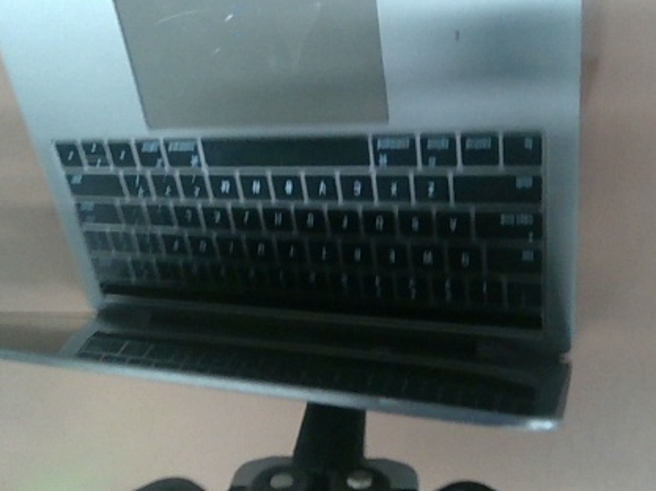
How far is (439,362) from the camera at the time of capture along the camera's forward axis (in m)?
0.31

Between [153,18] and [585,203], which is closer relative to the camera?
[585,203]

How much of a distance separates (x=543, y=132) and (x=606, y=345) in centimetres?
11.9

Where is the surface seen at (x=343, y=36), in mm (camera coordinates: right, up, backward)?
(7, 92, -265)

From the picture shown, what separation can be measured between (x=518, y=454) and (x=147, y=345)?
0.22 meters

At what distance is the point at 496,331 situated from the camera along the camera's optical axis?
30.7 cm

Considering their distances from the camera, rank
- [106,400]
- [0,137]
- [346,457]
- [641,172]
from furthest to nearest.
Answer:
1. [106,400]
2. [0,137]
3. [641,172]
4. [346,457]

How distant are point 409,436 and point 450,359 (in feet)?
0.30

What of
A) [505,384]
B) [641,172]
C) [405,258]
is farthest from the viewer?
[405,258]

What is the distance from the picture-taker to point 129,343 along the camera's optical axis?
0.36m

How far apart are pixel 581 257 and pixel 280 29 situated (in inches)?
6.95

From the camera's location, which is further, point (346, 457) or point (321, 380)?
point (321, 380)

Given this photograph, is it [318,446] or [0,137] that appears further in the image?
[0,137]

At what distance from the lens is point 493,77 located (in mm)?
250

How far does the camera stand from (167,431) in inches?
17.96

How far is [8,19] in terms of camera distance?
1.096 feet

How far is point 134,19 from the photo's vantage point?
301 mm

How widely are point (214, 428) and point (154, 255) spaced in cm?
14.0

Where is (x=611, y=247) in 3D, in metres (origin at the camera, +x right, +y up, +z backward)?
(0.133, -0.001, -0.275)

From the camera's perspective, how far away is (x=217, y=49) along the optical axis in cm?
29.1

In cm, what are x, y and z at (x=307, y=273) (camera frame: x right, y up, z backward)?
(-1.0, -1.5, -33.3)

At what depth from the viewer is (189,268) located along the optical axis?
0.36 metres

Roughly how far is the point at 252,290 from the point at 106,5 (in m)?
0.17
